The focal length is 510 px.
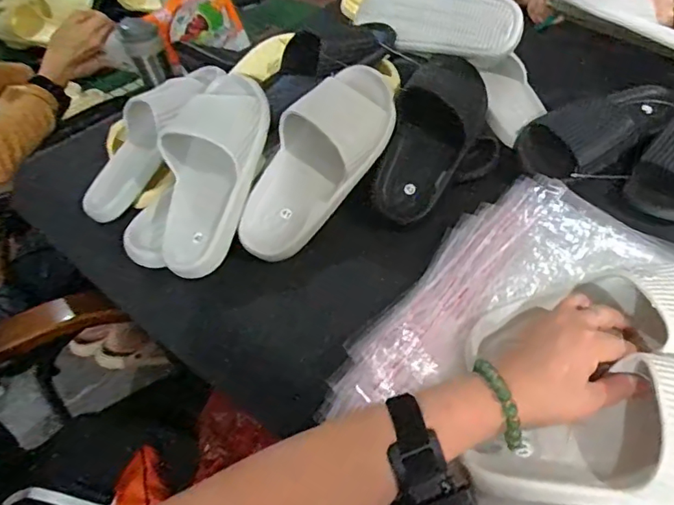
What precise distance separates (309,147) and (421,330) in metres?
0.270

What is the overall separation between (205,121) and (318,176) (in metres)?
0.176

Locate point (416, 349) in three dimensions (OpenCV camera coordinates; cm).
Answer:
(7.3, 8.6, 45.4)

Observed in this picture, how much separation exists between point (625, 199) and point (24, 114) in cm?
97.6

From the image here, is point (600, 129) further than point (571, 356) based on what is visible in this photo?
Yes

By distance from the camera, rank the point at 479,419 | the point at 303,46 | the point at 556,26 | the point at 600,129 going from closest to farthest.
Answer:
the point at 479,419 → the point at 600,129 → the point at 303,46 → the point at 556,26

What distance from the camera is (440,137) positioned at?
62.6 cm

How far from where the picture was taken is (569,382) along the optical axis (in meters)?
0.366

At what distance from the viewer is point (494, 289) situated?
0.497 m

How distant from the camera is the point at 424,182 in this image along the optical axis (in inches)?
24.59

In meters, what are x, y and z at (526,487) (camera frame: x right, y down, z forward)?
(0.139, 0.172, 0.365)

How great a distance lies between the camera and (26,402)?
1580 mm

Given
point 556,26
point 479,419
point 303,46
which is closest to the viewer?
point 479,419

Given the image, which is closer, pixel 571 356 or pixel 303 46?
pixel 571 356

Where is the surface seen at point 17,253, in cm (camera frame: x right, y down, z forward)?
(-64.2, -0.1, 116.2)

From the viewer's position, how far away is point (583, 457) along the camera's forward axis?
37.0 centimetres

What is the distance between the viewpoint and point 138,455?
2.402 ft

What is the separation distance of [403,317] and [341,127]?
0.868 feet

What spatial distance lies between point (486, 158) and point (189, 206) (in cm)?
37.8

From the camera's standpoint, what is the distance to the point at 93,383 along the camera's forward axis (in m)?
1.553

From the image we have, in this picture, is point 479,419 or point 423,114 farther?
point 423,114

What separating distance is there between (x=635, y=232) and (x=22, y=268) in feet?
3.829

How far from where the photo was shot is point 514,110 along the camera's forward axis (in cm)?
68.2
